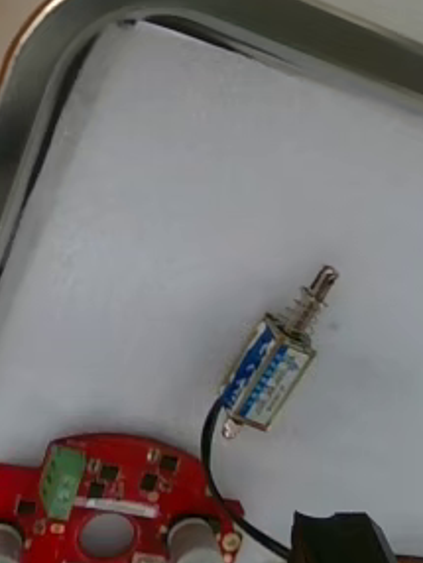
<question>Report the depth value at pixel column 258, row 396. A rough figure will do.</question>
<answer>23cm.</answer>
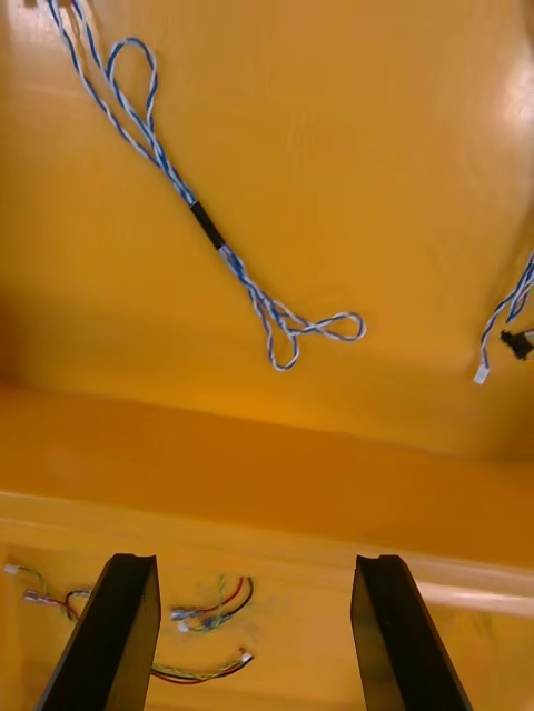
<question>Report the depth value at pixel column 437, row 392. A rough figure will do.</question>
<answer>21cm.</answer>
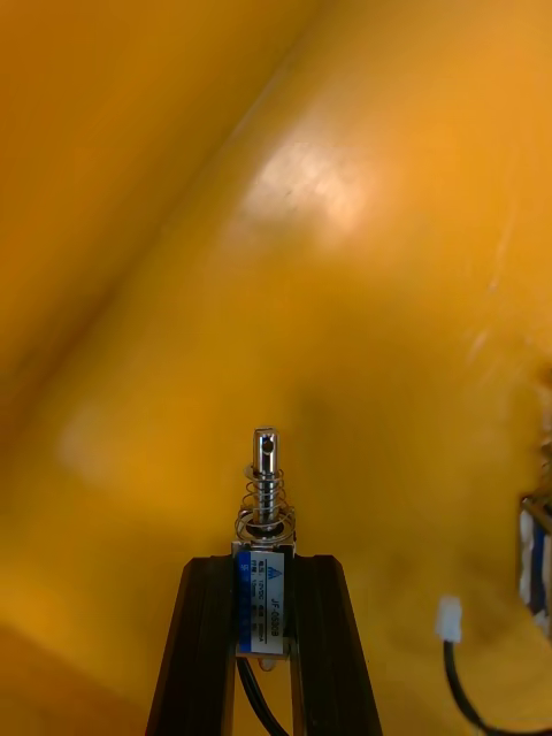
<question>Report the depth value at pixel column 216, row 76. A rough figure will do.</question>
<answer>7cm.</answer>
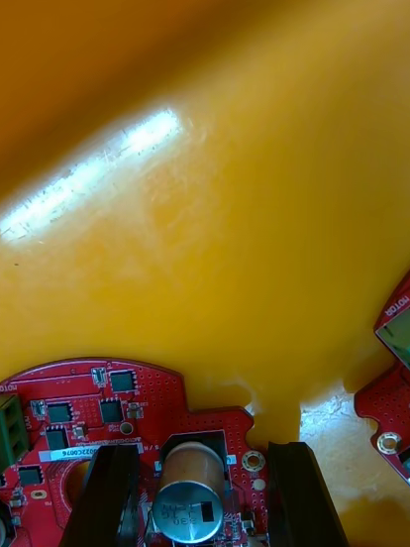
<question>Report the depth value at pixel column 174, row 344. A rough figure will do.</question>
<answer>10cm.</answer>
